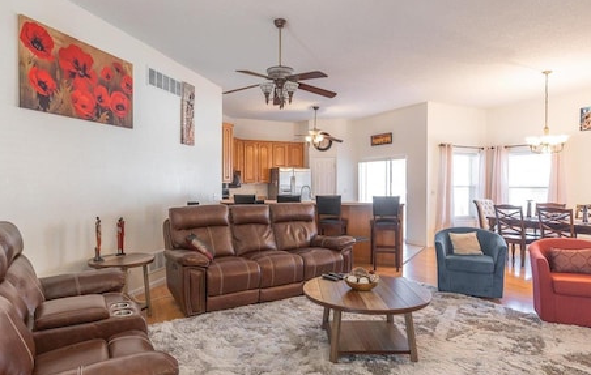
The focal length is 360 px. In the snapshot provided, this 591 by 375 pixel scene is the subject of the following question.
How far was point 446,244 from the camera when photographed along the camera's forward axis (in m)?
4.18

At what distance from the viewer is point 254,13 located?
11.1ft

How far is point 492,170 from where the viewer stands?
7340 mm

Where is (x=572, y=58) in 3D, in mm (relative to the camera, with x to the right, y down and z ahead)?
(3445, -1608, 4554)

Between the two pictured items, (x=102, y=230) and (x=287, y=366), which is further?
(x=102, y=230)

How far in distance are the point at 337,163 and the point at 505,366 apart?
21.3 ft

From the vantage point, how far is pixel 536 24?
362 cm

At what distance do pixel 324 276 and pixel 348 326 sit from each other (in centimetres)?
45

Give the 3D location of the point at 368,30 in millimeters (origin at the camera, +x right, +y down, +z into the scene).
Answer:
(748, -1622, 3753)

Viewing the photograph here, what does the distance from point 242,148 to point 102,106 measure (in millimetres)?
4734

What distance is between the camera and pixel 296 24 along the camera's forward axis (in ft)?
11.8

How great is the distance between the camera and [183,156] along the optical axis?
494cm

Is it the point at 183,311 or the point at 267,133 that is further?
the point at 267,133

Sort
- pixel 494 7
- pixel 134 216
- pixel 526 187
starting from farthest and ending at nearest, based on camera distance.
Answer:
pixel 526 187
pixel 134 216
pixel 494 7

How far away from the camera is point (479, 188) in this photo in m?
7.45

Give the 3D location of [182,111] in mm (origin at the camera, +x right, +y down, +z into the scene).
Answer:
(-1555, -1032, 4868)

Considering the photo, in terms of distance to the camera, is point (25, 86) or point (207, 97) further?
point (207, 97)

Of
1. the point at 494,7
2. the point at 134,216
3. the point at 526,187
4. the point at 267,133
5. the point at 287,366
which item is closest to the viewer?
the point at 287,366

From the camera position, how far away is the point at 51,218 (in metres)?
2.97

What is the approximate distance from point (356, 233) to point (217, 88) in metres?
3.26

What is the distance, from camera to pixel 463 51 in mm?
4346

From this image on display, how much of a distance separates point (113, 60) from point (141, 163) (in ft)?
3.69

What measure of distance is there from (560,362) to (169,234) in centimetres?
352
